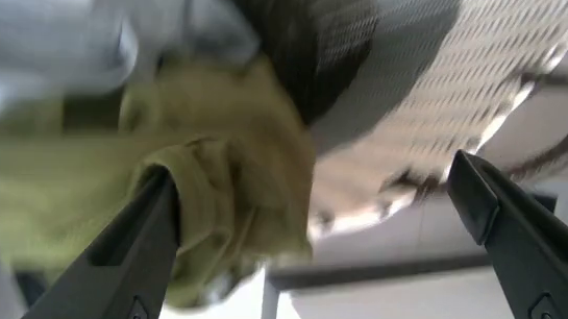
(1) what is distance between pixel (439, 70) and pixel (395, 305)
Answer in m.
Solution: A straight line from pixel (439, 70) to pixel (395, 305) would be 0.51 m long.
(2) Answer this for the image: pixel (399, 262) closer to the camera than pixel (439, 70)?
Solution: no
(3) How far from the camera would you say pixel (392, 232) is? Answer in m.
Solution: In camera coordinates, pixel (392, 232) has a depth of 0.81 m.
(4) Is pixel (395, 305) nearer to the camera than pixel (368, 41), or the other way round?
Solution: The nearer to the camera, of pixel (368, 41) and pixel (395, 305), is pixel (368, 41).
(5) quick q: pixel (348, 97) under 0.3 m from the cam?
Solution: no
(6) Say the depth of pixel (317, 305). Answer in m.
Solution: From the look of it, pixel (317, 305) is 0.65 m from the camera.
